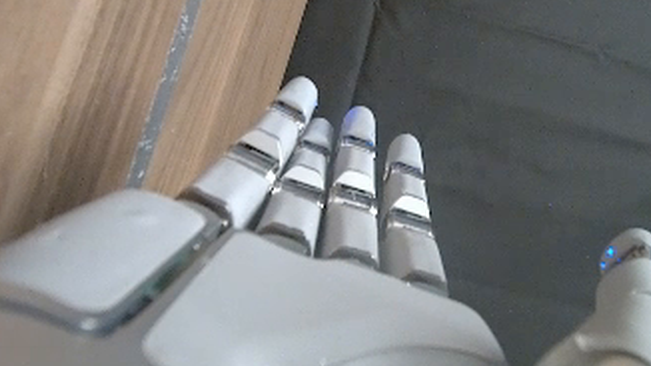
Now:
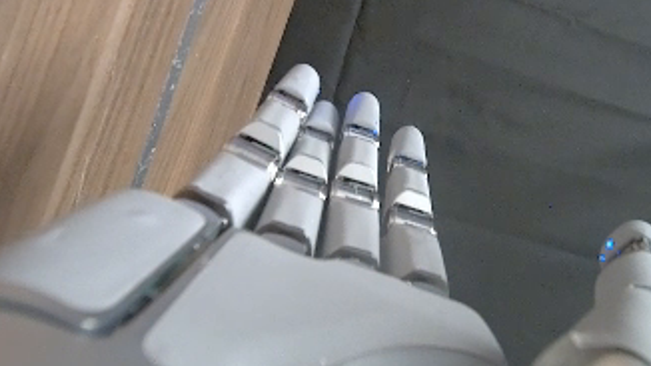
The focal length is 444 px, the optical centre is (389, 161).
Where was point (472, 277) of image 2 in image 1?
[506, 349]
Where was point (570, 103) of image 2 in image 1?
[603, 144]
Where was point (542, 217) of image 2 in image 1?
[581, 274]
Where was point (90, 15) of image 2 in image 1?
out of view
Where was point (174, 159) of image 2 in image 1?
hidden
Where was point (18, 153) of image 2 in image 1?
out of view
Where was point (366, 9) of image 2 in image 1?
[371, 54]
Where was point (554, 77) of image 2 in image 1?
[583, 116]
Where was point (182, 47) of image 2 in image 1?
[152, 122]
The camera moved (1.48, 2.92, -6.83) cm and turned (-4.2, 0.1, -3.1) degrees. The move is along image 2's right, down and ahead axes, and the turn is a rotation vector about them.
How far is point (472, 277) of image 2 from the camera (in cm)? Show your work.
In image 1: (506, 349)
Lens distortion: small, but non-square pixels can throw off triangulation
Depth ≈ 63.1 cm
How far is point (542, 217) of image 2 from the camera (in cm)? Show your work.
In image 1: (581, 274)
Lens distortion: small, but non-square pixels can throw off triangulation
Depth ≈ 63.3 cm
